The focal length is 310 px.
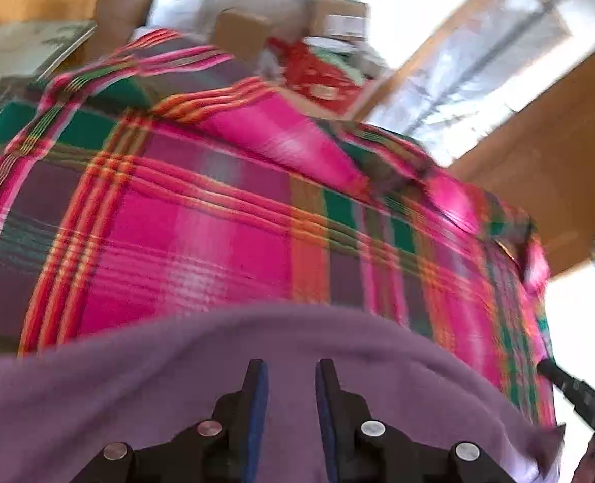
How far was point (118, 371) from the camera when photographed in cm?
11.1

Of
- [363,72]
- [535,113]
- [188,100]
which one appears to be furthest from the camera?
[535,113]

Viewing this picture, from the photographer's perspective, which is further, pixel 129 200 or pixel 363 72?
pixel 363 72

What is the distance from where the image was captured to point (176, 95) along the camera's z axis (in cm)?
20.3

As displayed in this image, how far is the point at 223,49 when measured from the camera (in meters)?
0.823

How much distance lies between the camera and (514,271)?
1.415 ft

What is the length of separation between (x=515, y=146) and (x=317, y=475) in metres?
1.832

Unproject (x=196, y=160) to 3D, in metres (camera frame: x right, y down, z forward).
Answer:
(-0.070, -0.059, 0.208)

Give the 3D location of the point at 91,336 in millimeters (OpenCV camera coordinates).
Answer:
(-99, 42, 120)

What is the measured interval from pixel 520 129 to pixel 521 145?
0.381 ft

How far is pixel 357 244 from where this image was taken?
24.7 centimetres

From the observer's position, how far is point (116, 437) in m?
0.098

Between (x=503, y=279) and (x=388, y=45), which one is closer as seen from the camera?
(x=503, y=279)

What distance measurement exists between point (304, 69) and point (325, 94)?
11.3 centimetres

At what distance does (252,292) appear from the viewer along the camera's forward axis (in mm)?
178

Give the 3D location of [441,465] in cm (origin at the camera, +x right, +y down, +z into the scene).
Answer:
(3.8, 5.6, 5.9)

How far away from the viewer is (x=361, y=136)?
305 millimetres

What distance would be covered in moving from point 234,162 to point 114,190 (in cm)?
9.1

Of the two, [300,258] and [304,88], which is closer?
[300,258]

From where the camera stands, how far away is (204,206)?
191mm

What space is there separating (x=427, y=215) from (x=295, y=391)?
26.5cm

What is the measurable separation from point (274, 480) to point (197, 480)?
91 millimetres

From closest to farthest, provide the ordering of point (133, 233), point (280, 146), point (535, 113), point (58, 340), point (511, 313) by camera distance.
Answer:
point (58, 340)
point (133, 233)
point (280, 146)
point (511, 313)
point (535, 113)
